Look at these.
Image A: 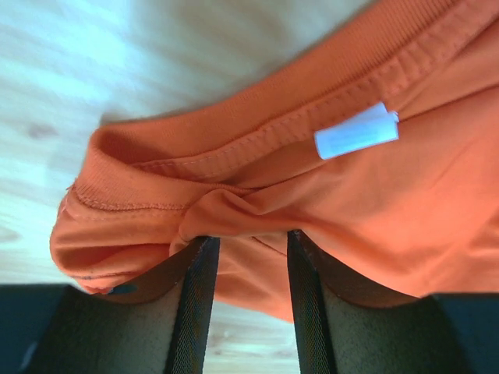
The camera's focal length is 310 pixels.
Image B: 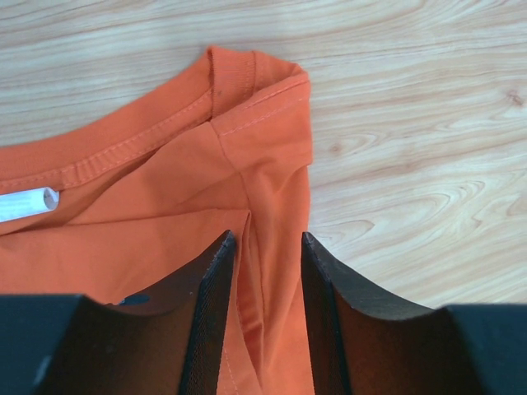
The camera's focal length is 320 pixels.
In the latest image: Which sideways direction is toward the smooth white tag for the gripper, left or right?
left
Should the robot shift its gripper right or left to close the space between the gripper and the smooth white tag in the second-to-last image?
right
